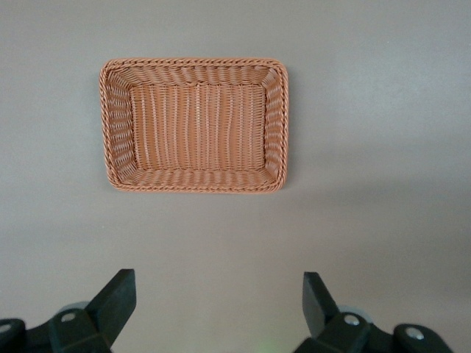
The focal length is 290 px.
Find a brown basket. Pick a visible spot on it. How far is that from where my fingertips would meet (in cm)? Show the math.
Where the fingertips would meet: pixel (219, 287), depth ≈ 16.4 cm
Brown basket: pixel (193, 125), depth ≈ 58.3 cm
Forward = object depth - fingertip depth = 58.3 - 16.4 = 41.9 cm
Right of the fingertips ≈ -7.9 cm
Down from the fingertips ≈ -17.3 cm
Distance = √(forward² + right² + down²) = √(41.9² + (-7.9)² + (-17.3)²) = 46.0 cm
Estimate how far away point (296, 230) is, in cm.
62.3
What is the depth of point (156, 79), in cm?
55.5
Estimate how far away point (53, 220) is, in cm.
62.9
